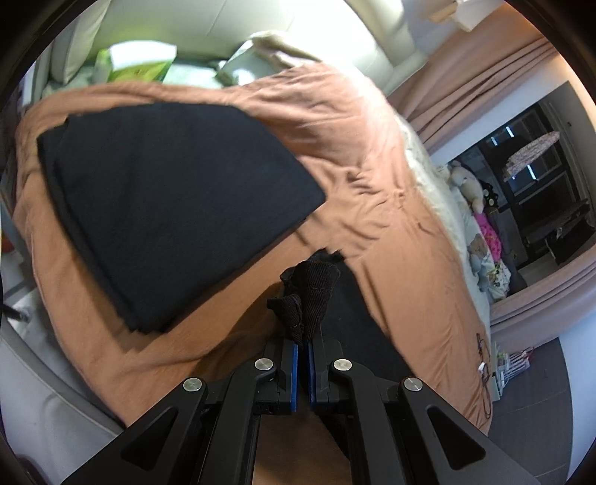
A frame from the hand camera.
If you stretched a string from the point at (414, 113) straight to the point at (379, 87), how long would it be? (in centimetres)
Around 30.0 centimeters

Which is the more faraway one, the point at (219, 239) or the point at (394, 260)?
The point at (394, 260)

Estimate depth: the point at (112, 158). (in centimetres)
Around 14.0 centimeters

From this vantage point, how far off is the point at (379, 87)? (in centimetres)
Around 108.0 centimeters

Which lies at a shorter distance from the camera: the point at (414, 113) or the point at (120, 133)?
The point at (120, 133)

